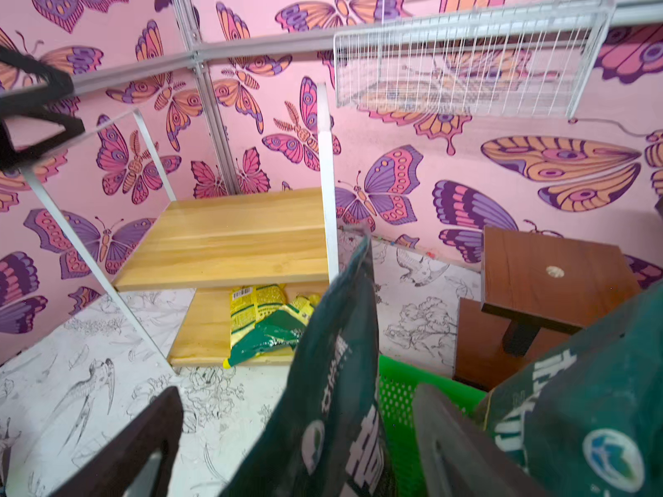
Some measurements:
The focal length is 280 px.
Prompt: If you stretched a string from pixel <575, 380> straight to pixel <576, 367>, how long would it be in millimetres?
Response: About 9 mm apart.

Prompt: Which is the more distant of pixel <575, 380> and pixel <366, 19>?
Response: Probably pixel <366, 19>.

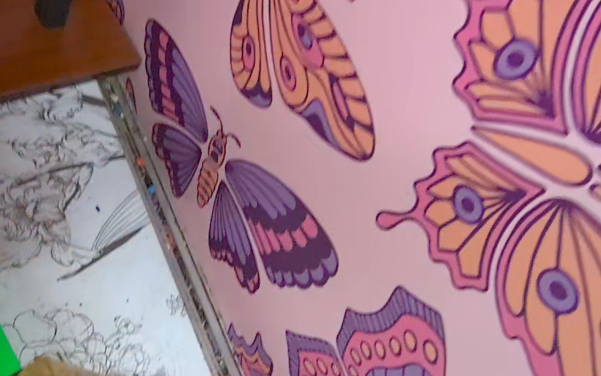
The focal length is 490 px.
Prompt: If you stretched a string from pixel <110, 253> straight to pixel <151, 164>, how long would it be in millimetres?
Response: About 153 mm apart.

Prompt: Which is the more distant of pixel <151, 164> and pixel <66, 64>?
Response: Probably pixel <151, 164>.

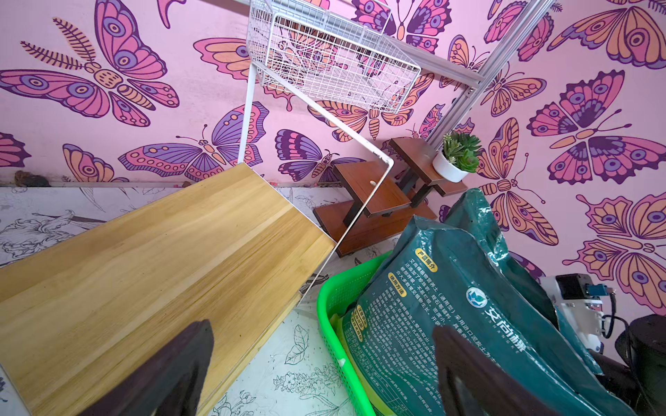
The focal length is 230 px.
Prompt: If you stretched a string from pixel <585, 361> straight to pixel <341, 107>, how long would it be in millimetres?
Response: About 572 mm apart.

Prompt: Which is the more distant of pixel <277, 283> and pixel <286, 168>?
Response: Probably pixel <286, 168>.

